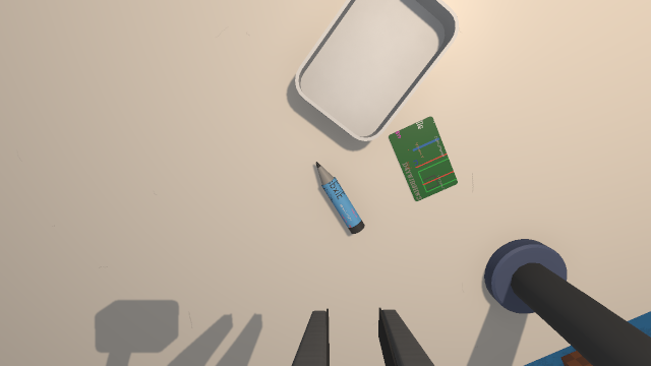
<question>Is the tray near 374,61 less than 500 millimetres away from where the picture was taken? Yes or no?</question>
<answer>Yes.</answer>
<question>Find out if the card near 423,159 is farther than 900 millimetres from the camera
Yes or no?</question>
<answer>No.</answer>
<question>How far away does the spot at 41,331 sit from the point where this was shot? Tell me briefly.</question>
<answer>The spot at 41,331 sits about 402 millimetres away.</answer>
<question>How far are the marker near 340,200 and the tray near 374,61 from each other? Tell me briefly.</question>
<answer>Approximately 156 millimetres.</answer>
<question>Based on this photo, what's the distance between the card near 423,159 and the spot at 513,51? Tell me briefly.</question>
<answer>approx 148 millimetres</answer>
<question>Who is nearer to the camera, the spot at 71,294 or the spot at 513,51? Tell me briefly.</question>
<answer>The nearer one is the spot at 513,51.</answer>
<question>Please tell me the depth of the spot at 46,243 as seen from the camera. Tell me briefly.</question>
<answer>379 millimetres from the camera.</answer>
